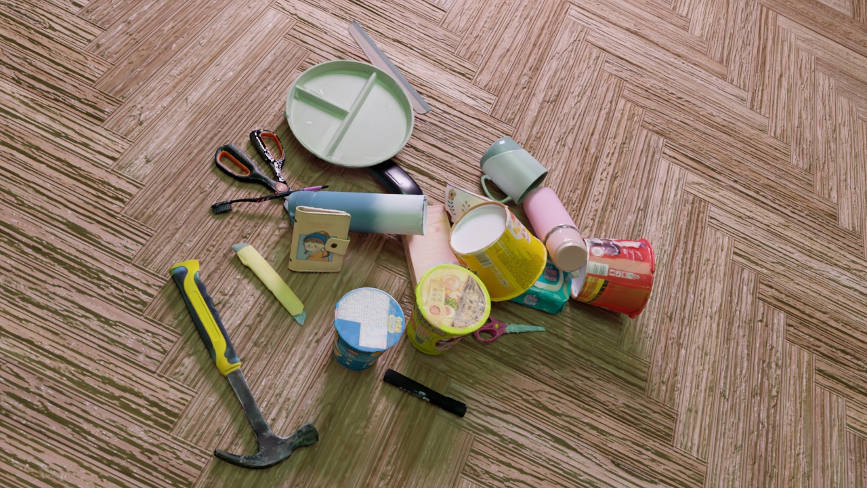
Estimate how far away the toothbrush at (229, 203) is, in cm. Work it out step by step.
Edges: (212, 209), (329, 185)
Physical size parallel to the image plane ≈ 19.4 cm
Size in pixels = √((329 − 212)² + (209 − 185)²) = 119 px
Focal length ≈ 620 px
Depth = focal length × physical size ÷ size in pixels = 620 × 19.4 ÷ 119 = 101.1 cm
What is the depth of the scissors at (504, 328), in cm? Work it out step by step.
Edges: (478, 340), (543, 327)
Physical size parallel to the image plane ≈ 11.0 cm
Size in pixels = √((543 − 478)² + (340 − 327)²) = 66 px
Depth = focal length × physical size ÷ size in pixels = 620 × 11.0 ÷ 66 = 103.3 cm
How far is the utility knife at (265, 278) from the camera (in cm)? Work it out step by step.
Edges: (236, 243), (305, 318)
Physical size parallel to the image plane ≈ 15.5 cm
Size in pixels = √((305 − 236)² + (318 − 243)²) = 102 px
Depth = focal length × physical size ÷ size in pixels = 620 × 15.5 ÷ 102 = 94.2 cm
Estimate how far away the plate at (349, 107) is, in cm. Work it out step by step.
Edges: (285, 113), (413, 113)
Physical size parallel to the image plane ≈ 23.0 cm
Size in pixels = 413 − 285 = 128 px
Depth = focal length × physical size ÷ size in pixels = 620 × 23.0 ÷ 128 = 111.4 cm
